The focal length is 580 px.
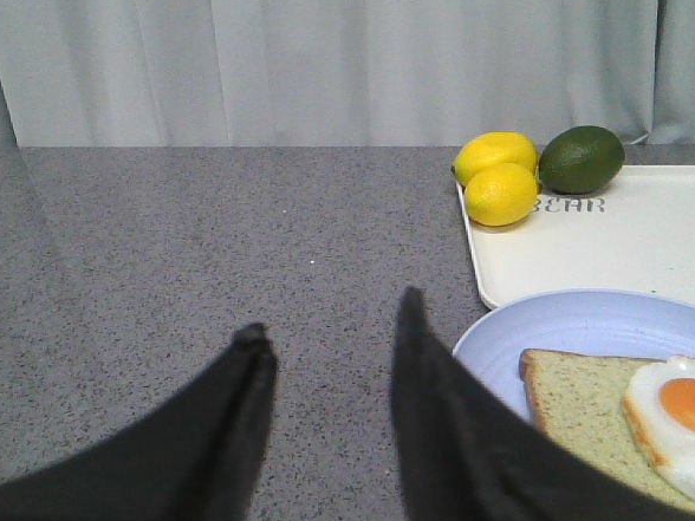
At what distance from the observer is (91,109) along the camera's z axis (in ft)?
2.418

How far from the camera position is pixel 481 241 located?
1.738ft

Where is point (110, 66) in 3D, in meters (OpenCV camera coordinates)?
(-0.290, -0.237, 0.703)

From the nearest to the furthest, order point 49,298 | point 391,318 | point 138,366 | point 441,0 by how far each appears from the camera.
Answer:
point 138,366 → point 391,318 → point 49,298 → point 441,0

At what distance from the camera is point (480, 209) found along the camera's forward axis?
0.530 metres

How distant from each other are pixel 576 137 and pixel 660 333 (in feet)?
0.813

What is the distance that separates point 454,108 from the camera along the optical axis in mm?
718

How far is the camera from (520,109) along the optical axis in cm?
71.6

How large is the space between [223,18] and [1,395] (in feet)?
1.528

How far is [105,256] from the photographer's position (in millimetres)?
534

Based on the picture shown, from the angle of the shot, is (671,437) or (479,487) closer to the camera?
(479,487)

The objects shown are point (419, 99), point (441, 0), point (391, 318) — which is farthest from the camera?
point (419, 99)

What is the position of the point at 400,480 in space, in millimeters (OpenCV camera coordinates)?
(29, 120, 324)

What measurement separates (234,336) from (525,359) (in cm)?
20.5

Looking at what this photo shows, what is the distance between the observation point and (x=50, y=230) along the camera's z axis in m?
0.579

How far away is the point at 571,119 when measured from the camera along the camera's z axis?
2.367ft

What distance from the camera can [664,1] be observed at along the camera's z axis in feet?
2.048

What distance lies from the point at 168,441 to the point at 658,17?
731mm

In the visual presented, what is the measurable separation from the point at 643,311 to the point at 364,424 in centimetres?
21.0

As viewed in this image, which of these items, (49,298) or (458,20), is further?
(458,20)

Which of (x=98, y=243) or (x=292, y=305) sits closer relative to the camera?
(x=292, y=305)

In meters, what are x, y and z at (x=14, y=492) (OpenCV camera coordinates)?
(-0.036, 0.025, 0.064)

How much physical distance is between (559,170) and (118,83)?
1.740 ft
